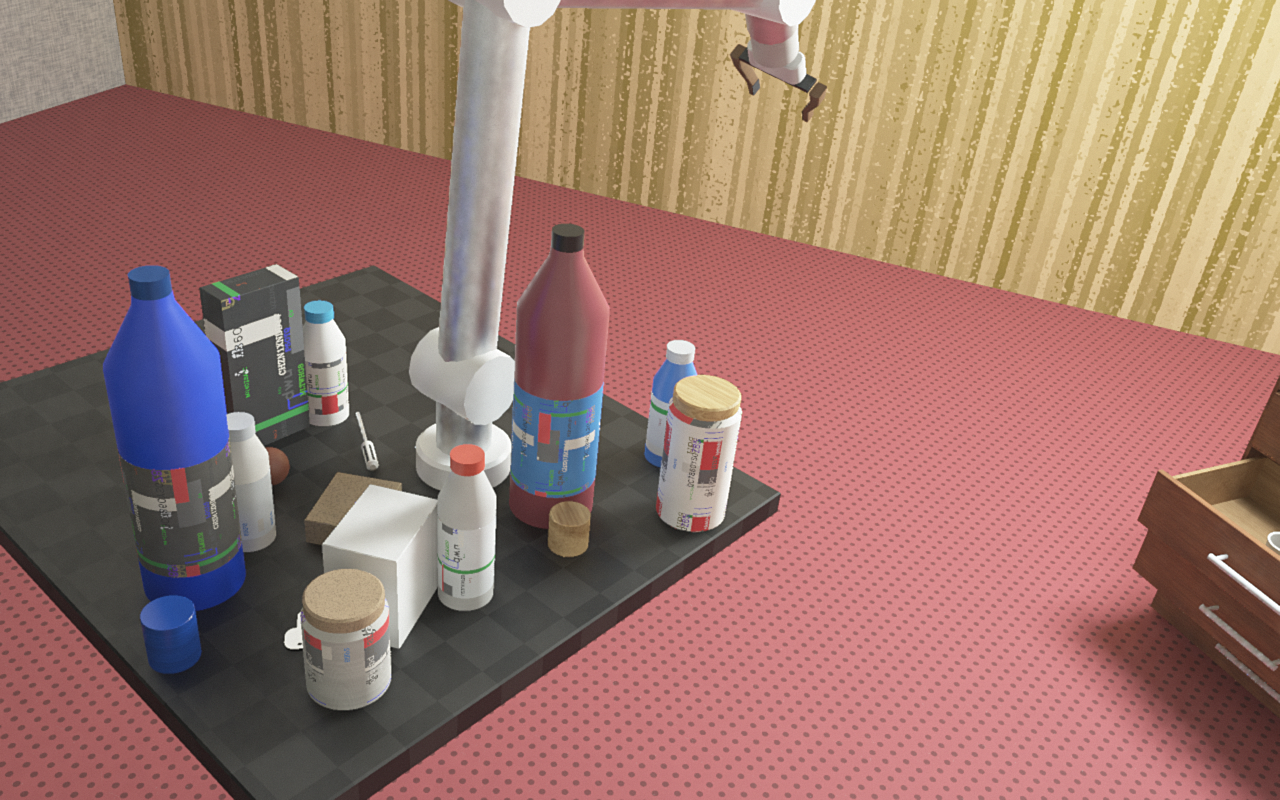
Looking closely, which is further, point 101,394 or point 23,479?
point 101,394

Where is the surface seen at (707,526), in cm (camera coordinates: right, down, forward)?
(7.0, 13.1, 114.6)

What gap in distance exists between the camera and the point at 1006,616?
7.500ft

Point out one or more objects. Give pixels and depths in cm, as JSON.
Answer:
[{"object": "bottle", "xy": [557, 382], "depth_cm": 104.4}]

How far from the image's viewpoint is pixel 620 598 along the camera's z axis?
1056mm

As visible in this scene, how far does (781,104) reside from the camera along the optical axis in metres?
3.657

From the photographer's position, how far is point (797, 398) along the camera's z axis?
2.954 m

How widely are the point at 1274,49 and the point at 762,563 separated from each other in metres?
2.127

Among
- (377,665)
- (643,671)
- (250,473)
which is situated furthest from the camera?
(643,671)

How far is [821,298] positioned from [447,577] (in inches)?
103.87

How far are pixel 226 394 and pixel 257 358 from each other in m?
0.050

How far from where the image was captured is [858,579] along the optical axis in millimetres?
2342

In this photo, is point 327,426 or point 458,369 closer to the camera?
point 458,369

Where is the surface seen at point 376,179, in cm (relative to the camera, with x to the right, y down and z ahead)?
(-94.6, -79.2, 398.7)

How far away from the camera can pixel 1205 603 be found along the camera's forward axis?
207.8cm

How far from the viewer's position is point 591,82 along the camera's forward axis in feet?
12.677

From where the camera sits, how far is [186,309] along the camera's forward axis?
3.055 metres

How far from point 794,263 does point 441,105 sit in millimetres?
1468
